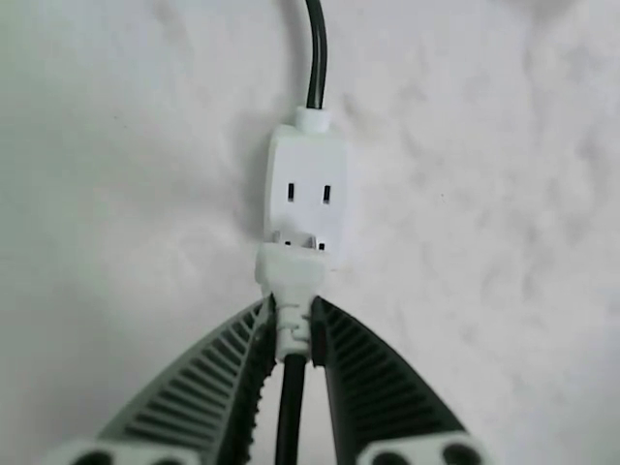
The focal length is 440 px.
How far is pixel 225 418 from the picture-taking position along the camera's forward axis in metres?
0.084

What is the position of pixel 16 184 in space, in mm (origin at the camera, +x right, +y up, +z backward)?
(-105, 18, -157)

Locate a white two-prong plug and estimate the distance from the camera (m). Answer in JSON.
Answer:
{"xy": [291, 271], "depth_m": 0.130}

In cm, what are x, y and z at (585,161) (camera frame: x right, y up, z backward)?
(9.8, 2.6, -15.6)

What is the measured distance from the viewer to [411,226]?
6.54 inches

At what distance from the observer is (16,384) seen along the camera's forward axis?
20.0 centimetres

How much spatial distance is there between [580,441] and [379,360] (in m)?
0.190

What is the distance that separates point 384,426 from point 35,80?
5.74 inches

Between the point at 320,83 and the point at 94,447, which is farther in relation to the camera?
the point at 320,83

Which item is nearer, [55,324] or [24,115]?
[24,115]

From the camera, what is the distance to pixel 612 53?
0.458 ft

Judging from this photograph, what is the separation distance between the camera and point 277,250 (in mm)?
133

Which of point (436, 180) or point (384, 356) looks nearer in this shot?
point (384, 356)

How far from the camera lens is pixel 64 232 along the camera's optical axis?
6.52 inches

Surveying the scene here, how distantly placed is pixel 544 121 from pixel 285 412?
0.412ft

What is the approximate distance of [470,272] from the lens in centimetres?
17.6

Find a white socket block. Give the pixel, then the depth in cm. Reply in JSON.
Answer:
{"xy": [307, 189], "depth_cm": 14.4}

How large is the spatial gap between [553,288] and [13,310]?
0.223 meters

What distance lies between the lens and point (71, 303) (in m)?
0.180
